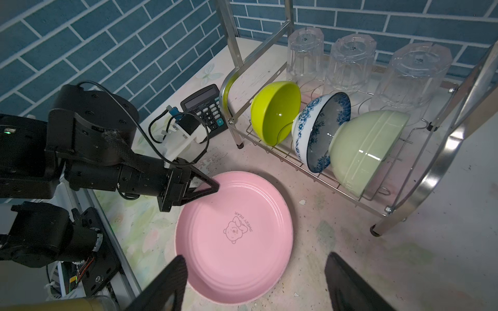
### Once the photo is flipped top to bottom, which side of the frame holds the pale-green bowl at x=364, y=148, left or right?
Right.

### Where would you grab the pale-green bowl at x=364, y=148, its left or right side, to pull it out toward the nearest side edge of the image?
Right.

